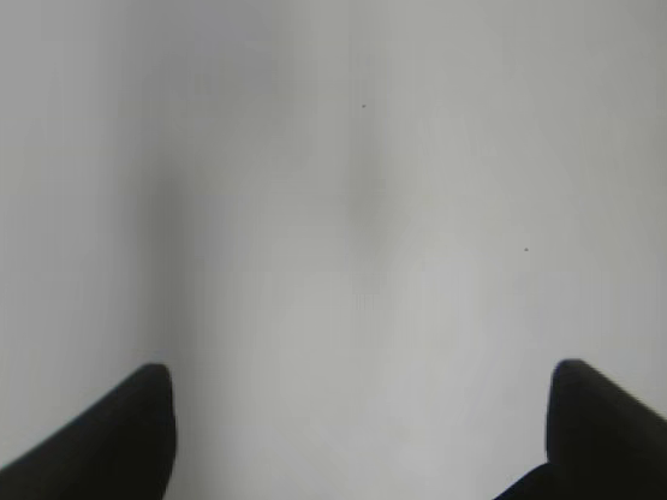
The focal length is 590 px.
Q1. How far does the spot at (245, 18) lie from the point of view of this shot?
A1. 13.2 inches.

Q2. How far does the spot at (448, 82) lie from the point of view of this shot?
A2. 13.0 inches.

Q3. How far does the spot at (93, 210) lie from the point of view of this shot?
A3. 13.9 inches.

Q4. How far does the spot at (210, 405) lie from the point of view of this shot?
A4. 14.1 inches.

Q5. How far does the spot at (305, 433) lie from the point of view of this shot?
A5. 14.0 inches.

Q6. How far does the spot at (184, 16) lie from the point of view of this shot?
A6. 13.3 inches.

